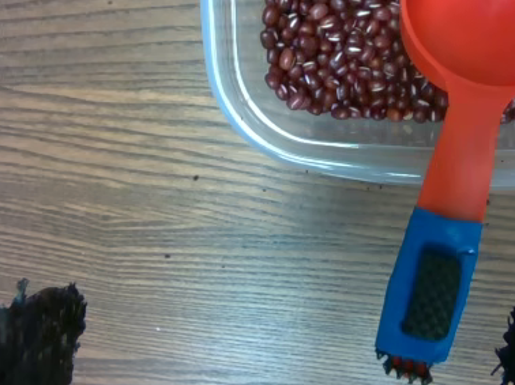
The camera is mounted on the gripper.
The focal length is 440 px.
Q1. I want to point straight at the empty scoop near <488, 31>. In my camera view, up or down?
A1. up

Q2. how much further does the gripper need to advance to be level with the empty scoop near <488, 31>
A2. 8.7cm

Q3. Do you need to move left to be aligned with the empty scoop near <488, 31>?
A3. no

